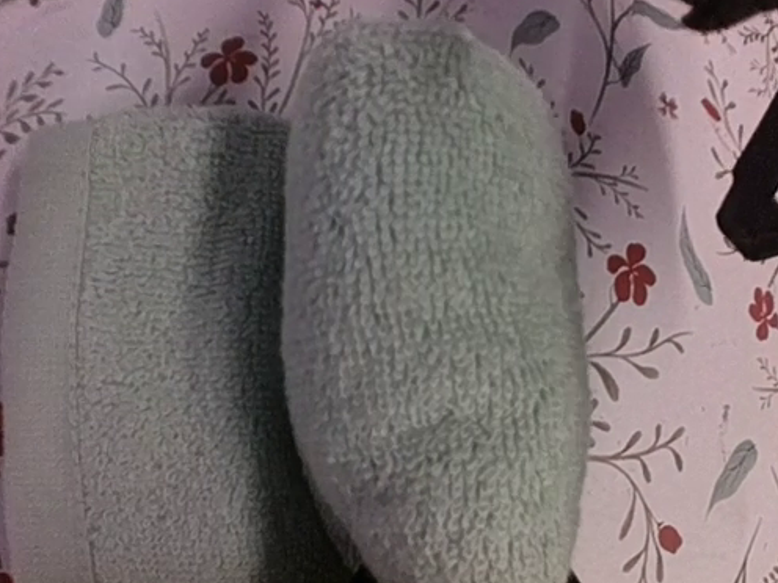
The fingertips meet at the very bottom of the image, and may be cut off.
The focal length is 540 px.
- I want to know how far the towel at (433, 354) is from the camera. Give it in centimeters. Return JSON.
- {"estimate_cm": 6.7}
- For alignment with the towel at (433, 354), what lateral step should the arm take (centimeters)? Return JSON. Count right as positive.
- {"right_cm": -0.4}
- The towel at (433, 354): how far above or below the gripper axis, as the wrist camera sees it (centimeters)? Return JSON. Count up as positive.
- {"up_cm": 5.1}
